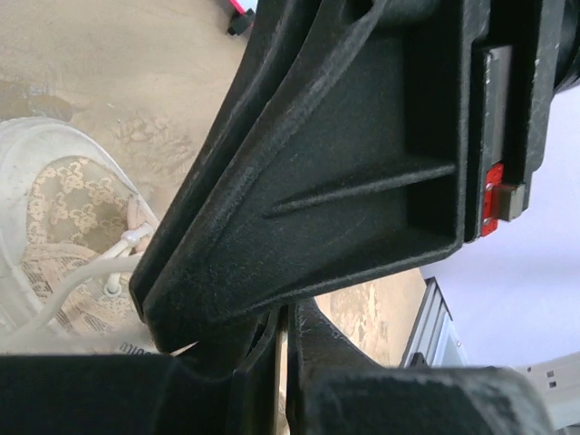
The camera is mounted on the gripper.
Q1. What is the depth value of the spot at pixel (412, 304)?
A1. 0.657 metres from the camera.

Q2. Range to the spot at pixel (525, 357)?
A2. I'd estimate 0.719 metres.

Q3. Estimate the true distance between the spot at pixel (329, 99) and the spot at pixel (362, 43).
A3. 0.012 metres

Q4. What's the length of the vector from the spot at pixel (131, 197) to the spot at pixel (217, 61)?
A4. 0.240 metres

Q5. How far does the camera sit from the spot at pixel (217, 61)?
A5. The spot at pixel (217, 61) sits about 0.421 metres away.

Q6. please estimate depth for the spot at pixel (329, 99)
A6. I'd estimate 0.079 metres.

